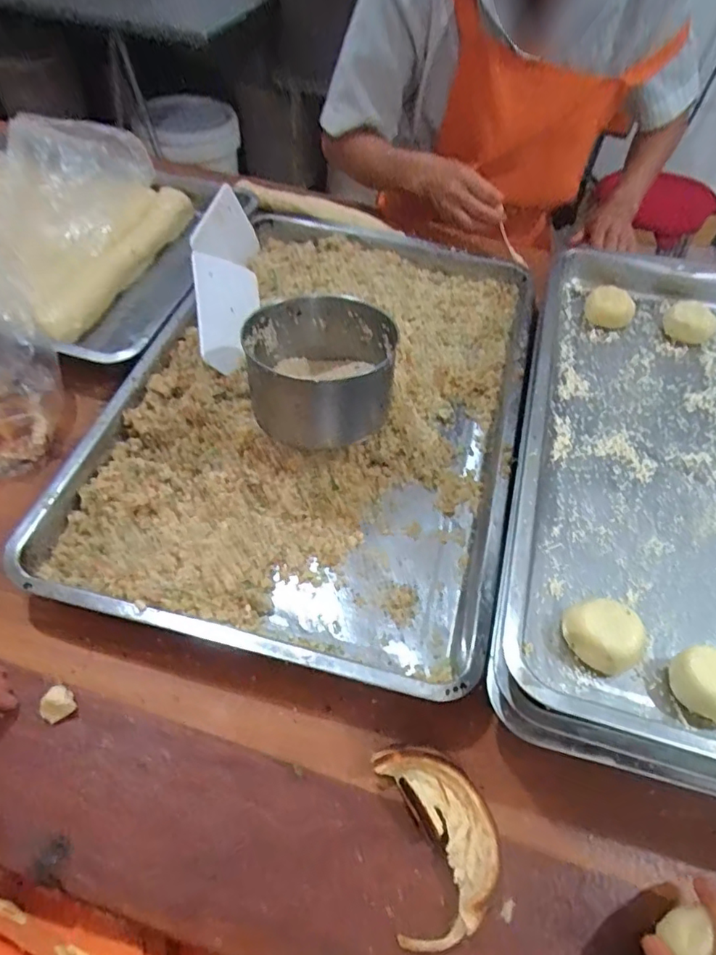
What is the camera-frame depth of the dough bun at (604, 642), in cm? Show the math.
Edges: (562, 636), (647, 636)
Real size across the view: about 6.1 cm
Size in the image = 647 - 562 = 85 px
Focal length: about 570 px
Distance = focal length * real size / size in the image = 570 * 6.1 / 85 = 40.9 cm
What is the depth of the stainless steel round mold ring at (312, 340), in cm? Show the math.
Edges: (240, 341), (398, 341)
Real size across the view: about 14.8 cm
Size in the image = 398 - 240 = 158 px
Distance = focal length * real size / size in the image = 570 * 14.8 / 158 = 53.4 cm
